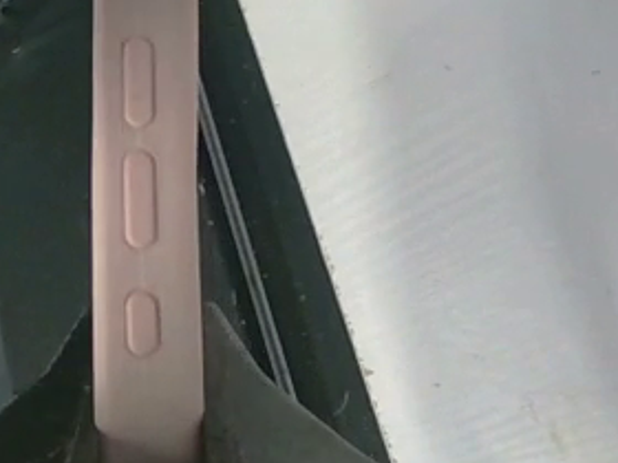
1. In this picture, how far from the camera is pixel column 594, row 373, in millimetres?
253 millimetres.
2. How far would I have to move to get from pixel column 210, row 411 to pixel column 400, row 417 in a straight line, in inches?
7.5 inches.
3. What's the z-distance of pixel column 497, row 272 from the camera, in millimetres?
269 millimetres.
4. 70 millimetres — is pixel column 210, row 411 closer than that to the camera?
Nope.
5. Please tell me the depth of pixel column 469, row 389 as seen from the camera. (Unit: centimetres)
27.0 centimetres.
